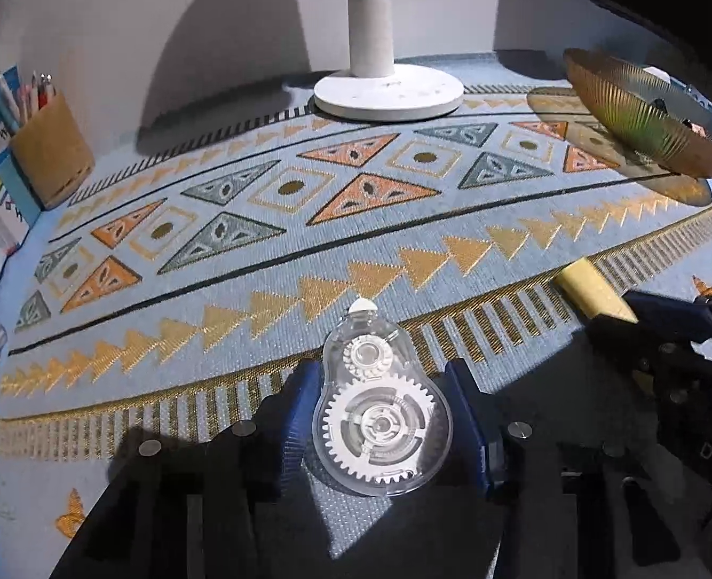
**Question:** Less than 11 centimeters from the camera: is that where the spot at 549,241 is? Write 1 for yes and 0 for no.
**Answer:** 0

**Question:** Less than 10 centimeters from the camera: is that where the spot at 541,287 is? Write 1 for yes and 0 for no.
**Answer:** 0

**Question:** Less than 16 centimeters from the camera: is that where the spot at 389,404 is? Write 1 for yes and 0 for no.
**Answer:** 1

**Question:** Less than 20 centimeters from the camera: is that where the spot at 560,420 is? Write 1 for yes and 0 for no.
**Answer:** 1

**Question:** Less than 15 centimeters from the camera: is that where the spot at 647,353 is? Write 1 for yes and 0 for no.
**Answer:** 1

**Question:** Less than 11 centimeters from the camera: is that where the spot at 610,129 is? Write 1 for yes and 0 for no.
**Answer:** 0

